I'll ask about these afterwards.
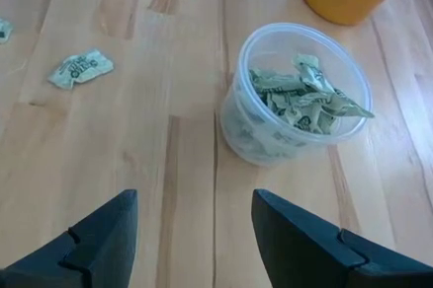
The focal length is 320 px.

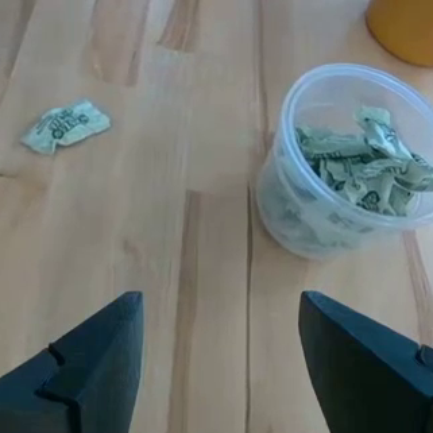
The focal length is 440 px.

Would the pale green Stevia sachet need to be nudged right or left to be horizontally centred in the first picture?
Right
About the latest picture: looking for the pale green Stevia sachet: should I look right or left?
Left
